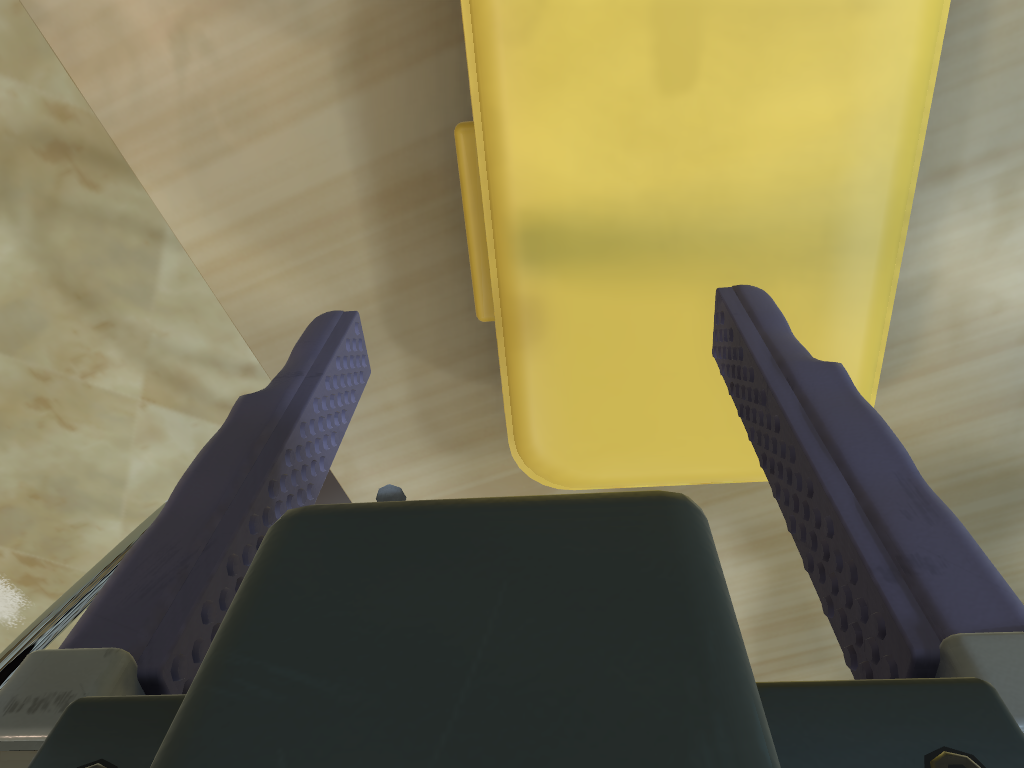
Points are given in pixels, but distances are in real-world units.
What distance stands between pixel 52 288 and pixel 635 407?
1.192m

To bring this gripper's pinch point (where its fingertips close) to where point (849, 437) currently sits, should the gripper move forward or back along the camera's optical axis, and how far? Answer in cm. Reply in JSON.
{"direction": "back", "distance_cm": 6.2}

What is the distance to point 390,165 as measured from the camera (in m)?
0.290

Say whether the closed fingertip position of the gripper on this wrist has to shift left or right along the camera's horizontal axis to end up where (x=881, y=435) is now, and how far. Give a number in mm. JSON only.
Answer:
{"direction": "right", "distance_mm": 49}

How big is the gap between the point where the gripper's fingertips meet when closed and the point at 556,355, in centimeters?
7.9

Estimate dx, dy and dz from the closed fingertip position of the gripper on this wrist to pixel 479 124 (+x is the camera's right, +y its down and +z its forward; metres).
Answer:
(-0.015, -0.065, 0.047)

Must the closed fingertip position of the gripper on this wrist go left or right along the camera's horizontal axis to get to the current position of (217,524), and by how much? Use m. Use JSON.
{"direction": "left", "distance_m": 0.048}

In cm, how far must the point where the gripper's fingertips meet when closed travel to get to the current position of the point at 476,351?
16.4

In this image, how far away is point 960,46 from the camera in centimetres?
26.1

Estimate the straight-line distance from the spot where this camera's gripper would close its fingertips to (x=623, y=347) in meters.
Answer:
0.082

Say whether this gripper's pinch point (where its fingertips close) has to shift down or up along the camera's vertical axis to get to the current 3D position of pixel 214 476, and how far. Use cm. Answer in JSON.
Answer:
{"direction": "down", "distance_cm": 2.7}

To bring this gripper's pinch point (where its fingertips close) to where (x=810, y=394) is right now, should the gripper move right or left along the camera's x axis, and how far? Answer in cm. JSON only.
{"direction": "right", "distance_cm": 4.3}

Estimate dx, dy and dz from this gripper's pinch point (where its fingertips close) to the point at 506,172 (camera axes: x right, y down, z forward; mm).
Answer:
(-7, -52, 49)

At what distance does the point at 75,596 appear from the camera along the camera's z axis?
24.31 inches

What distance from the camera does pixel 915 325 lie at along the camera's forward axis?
0.316 meters

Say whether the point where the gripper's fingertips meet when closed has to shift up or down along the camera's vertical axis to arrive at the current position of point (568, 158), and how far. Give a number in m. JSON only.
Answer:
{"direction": "up", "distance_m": 0.055}

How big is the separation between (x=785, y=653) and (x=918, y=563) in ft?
1.251

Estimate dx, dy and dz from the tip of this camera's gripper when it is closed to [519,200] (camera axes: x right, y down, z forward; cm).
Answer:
(-0.3, -4.4, 5.2)

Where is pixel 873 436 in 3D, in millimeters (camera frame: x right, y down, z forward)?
(53, 8, 106)

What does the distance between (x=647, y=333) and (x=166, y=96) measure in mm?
207
